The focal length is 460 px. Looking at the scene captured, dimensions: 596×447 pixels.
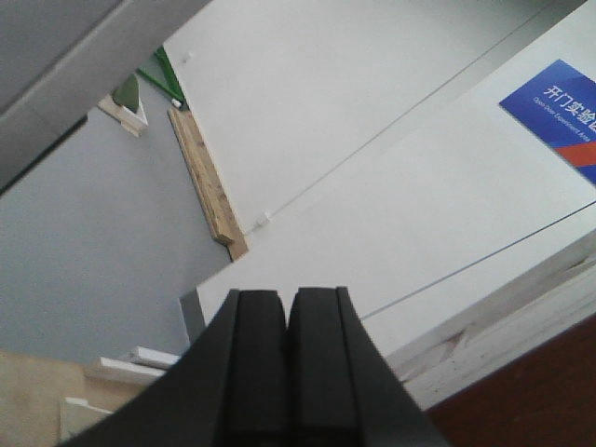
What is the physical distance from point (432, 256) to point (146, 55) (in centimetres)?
136.9

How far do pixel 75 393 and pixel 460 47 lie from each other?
2340 millimetres

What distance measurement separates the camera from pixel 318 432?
0.231 ft

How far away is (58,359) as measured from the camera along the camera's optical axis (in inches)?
66.39

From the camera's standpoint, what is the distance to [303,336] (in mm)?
91

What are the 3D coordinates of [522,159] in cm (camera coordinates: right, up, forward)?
(75.9, 14.1, 150.2)

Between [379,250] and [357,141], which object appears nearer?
[379,250]

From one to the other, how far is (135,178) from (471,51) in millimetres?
1900

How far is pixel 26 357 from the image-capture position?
1.463 m

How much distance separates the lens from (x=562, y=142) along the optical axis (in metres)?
1.458

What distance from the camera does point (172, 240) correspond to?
8.058 feet

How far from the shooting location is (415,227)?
1619mm

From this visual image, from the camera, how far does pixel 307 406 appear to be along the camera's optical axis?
0.243 ft

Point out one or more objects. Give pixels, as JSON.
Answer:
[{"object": "brown door", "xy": [546, 402]}]

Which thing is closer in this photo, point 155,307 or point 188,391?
point 188,391

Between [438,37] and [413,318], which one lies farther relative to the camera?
[438,37]

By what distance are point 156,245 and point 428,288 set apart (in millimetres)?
1416

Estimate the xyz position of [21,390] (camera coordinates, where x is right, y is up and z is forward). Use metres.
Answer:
(-0.832, -0.586, 1.450)
